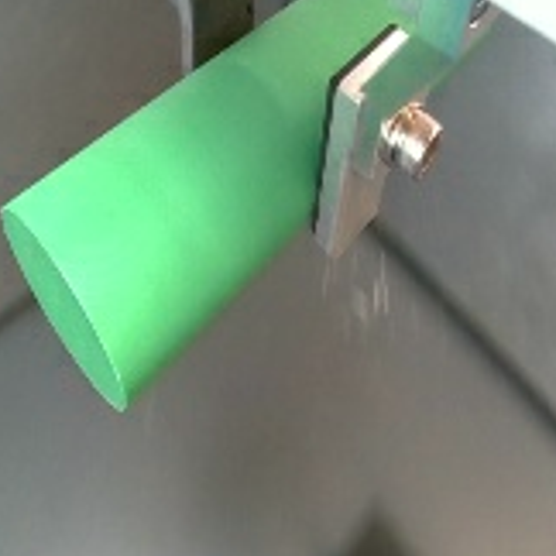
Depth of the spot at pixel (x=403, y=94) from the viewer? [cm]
11.8 cm
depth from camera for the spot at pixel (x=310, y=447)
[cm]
30.9 cm
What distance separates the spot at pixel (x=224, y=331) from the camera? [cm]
33.5 cm
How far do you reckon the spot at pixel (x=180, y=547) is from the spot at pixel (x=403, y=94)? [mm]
225 mm
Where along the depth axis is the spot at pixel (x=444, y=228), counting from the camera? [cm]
35.0 cm
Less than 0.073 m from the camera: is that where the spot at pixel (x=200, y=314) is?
No
